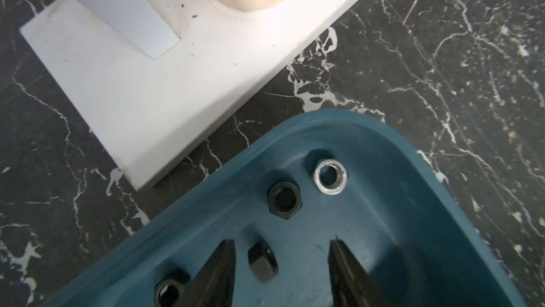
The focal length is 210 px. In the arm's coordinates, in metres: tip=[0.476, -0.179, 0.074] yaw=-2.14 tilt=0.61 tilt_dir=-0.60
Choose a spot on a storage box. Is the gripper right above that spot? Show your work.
Storage box: pixel (410, 178)
Going straight down, the gripper lands at: (283, 222)
Offset right in the picture ≈ 0.063 m
Offset up in the picture ≈ 0.030 m
Picture right, in the arm's axes = (cos(yaw), sin(yaw)) = (cos(-2.14), sin(-2.14)) = (-0.539, -0.842)
Picture up, in the arm's axes = (-sin(yaw), cos(yaw)) = (0.842, -0.539)
Move = offset right × picture right + offset up × picture up = 0.063 × (-0.539, -0.842) + 0.030 × (0.842, -0.539) = (-0.009, -0.069) m
Goal = tip + move = (0.476, -0.179) + (-0.009, -0.069) = (0.467, -0.248) m
Distance to move = √((-0.009)² + (-0.069)²) = 0.070 m
Lined up (within 0.02 m)? 0.070 ≥ 0.02, so no
